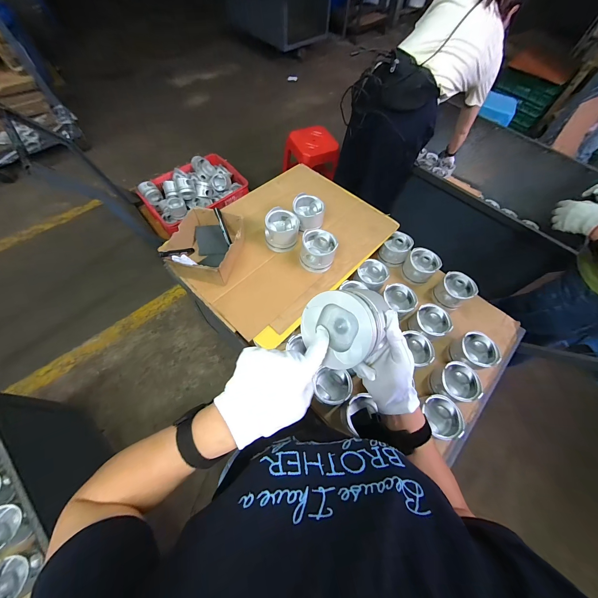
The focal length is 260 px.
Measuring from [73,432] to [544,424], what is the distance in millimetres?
2135

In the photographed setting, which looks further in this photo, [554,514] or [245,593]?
[554,514]

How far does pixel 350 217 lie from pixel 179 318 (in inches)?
47.69

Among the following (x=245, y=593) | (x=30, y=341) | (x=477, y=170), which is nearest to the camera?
(x=245, y=593)

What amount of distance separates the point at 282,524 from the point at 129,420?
1.468 meters

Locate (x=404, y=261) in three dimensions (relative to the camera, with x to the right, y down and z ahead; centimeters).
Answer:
(37.6, -13.4, 91.3)

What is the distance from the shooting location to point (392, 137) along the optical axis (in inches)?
39.95

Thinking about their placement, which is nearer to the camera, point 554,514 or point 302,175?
point 302,175

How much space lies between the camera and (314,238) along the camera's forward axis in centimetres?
77.4

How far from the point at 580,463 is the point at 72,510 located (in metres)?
1.991

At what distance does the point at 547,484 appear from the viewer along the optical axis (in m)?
1.349

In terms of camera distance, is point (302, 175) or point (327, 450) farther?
point (302, 175)

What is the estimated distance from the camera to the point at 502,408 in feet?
4.792

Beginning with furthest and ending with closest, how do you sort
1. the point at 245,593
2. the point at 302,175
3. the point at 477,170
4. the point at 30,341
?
the point at 477,170 → the point at 30,341 → the point at 302,175 → the point at 245,593

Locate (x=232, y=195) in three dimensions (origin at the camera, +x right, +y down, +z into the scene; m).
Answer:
(-0.422, -0.661, 1.635)

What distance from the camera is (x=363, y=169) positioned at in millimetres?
1100

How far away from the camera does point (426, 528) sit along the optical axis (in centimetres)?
21.8

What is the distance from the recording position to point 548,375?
1.276m

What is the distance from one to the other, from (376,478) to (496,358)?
2.086 ft

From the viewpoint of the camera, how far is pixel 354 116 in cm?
103.6

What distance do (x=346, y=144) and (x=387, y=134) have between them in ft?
0.693

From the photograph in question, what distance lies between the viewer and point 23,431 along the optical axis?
0.716 metres

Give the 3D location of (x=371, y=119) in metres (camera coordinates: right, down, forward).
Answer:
(0.276, -0.682, 0.972)
